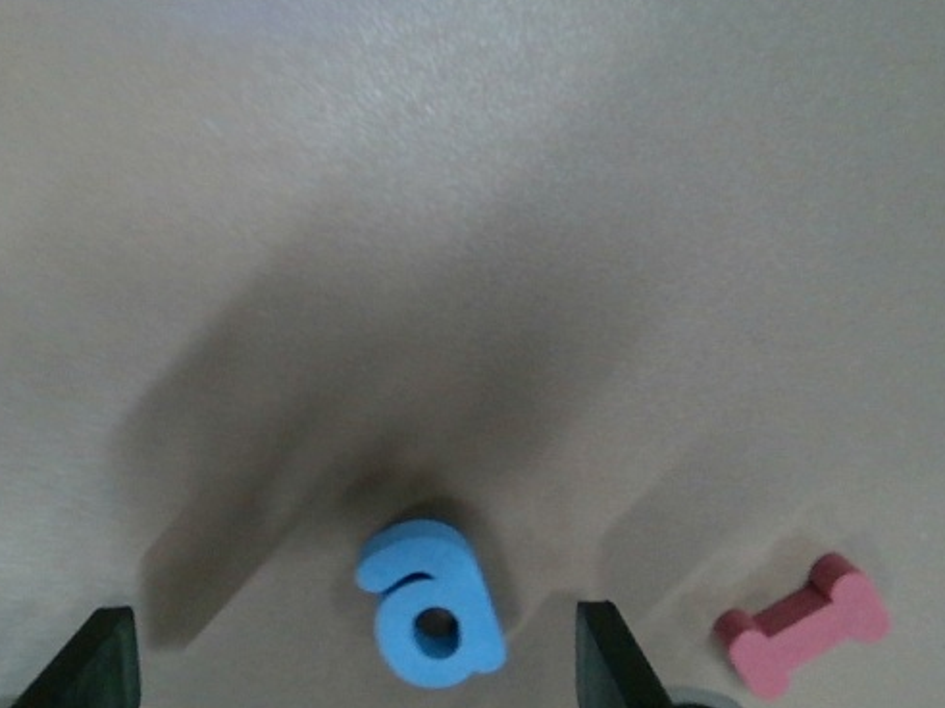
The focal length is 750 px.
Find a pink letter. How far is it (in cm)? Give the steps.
Position in the image: (801, 622)
Opposite edges: (731, 666), (873, 585)
Size in pixels = sqrt((873 - 731)^2 + (666 - 585)^2) = 163 px
True size ≈ 3.4 cm
Distance from the camera = focal length * true size / size in pixels = 750 * 3.4 / 163 = 15.6 cm
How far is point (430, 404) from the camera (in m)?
0.15
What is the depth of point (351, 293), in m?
0.14
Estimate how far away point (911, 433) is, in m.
0.15
